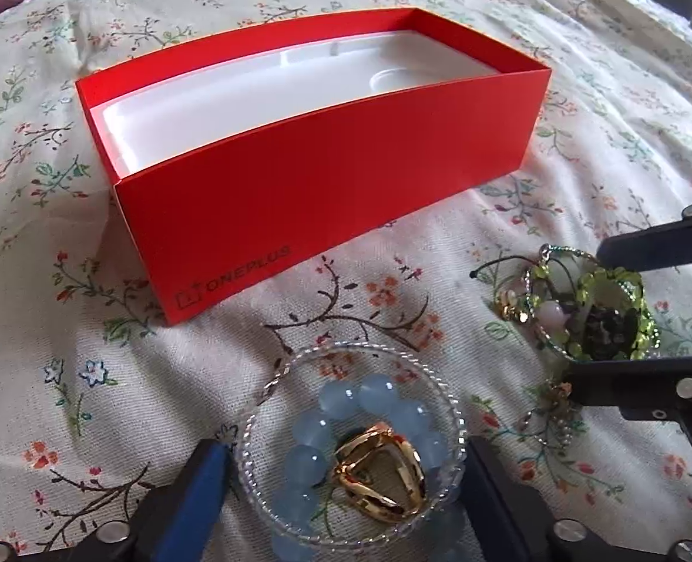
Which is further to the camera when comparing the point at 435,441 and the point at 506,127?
the point at 506,127

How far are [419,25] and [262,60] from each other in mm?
94

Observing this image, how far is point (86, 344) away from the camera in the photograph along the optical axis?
0.120m

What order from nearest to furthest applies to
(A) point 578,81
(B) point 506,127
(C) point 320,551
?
(C) point 320,551, (B) point 506,127, (A) point 578,81

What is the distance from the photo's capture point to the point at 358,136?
0.129 m

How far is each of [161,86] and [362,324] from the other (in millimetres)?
129

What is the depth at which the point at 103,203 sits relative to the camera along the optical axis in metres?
0.166

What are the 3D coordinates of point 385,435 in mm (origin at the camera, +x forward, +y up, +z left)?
(109, -41, -10)

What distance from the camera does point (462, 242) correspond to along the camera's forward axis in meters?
0.165

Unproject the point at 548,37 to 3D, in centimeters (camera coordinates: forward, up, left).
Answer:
(33.6, 24.0, -19.2)

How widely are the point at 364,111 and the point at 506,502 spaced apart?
0.111 m

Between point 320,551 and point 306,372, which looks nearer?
point 320,551

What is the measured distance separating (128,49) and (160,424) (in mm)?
281

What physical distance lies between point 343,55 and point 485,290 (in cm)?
13.4

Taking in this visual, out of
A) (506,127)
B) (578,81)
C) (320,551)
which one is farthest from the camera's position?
(578,81)

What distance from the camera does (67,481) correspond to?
0.311 ft

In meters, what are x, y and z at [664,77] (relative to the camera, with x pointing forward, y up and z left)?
(0.330, 0.229, -0.335)

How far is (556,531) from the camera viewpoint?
0.215 ft

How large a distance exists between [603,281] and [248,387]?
0.457ft

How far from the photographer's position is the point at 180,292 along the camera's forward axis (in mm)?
127

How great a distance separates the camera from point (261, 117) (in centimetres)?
15.2

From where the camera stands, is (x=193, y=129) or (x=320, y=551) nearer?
(x=320, y=551)

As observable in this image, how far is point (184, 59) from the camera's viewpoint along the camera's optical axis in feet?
0.525
